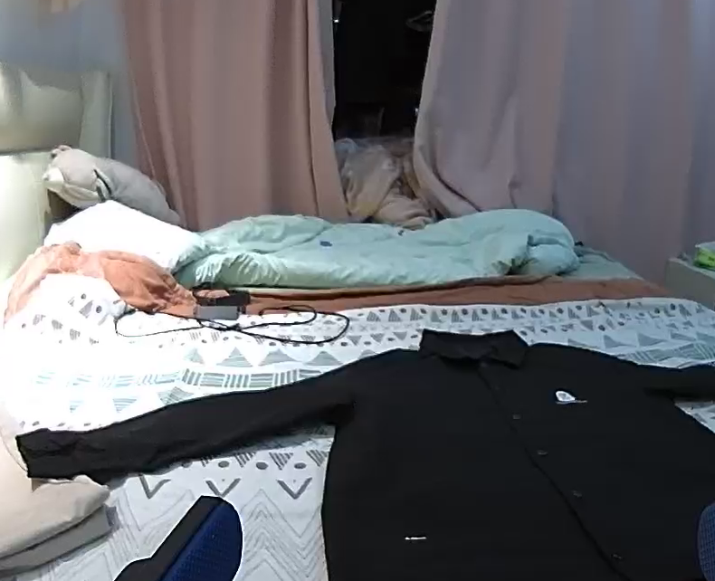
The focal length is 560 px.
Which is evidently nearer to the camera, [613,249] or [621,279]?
[621,279]

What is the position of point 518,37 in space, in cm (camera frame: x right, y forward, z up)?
(55.1, 184.5, 94.8)

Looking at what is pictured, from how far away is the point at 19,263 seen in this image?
4.212 feet

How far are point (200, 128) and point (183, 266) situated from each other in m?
0.727

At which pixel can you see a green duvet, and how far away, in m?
(372, 253), 1.621 m

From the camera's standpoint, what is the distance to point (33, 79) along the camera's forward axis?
141.8cm

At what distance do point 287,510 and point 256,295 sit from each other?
83.5cm

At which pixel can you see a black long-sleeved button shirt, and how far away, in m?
[535,471], 0.578 m

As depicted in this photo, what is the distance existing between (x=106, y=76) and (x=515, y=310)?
1.697 metres

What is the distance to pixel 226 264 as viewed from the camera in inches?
56.94

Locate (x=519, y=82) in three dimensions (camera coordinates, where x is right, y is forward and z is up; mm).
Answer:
(567, 1897, 781)

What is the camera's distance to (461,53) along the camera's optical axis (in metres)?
1.815

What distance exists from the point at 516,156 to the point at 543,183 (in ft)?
0.465

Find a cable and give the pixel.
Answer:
[269,333]

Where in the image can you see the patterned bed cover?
[245, 507]

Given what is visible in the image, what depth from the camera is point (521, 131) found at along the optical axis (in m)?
1.926

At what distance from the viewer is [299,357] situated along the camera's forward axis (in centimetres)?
97.9

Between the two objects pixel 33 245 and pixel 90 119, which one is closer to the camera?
pixel 33 245

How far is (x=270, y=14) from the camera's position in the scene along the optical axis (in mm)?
1797

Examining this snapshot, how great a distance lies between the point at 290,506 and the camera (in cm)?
54.1

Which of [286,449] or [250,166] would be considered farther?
[250,166]
